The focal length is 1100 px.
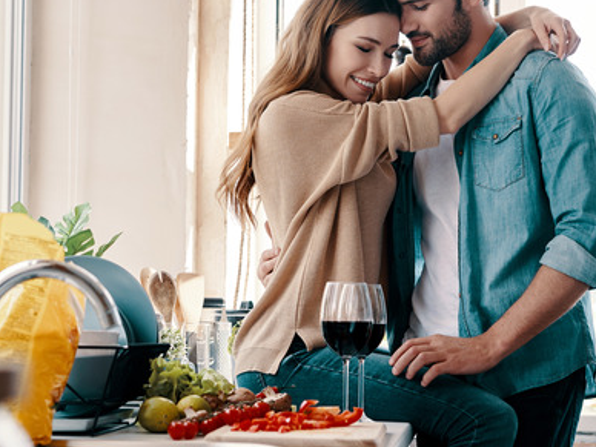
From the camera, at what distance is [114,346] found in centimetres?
158

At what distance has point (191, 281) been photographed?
2472 mm

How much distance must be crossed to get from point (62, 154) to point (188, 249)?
44 centimetres

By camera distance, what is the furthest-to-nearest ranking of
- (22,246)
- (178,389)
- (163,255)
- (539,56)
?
(163,255) > (539,56) > (178,389) > (22,246)

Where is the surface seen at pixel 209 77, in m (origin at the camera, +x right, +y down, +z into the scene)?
(-0.26, -0.43, 3.24)

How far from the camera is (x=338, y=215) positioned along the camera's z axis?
78.5 inches

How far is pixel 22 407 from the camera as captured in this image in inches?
49.9

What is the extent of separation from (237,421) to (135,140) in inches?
64.5

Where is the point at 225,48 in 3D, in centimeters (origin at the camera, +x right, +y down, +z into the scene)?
(-22, -52, 325)

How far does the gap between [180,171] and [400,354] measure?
1.35m

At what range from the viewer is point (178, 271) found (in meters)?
2.99

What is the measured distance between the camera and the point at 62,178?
3.06m

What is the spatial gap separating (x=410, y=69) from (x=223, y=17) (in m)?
1.02

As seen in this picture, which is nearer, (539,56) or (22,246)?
(22,246)

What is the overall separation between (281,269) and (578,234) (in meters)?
0.52

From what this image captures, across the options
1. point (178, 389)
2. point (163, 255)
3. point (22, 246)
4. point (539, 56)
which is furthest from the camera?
point (163, 255)

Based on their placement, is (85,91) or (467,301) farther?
(85,91)

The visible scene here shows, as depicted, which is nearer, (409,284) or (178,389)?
(178,389)

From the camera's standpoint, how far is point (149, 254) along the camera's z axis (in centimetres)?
302

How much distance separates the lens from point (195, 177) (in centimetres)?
321

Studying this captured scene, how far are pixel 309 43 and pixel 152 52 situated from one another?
1.02m

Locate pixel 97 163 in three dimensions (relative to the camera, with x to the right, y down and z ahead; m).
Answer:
(-0.56, -0.17, 3.06)

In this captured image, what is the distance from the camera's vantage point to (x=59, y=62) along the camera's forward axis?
3.08 metres
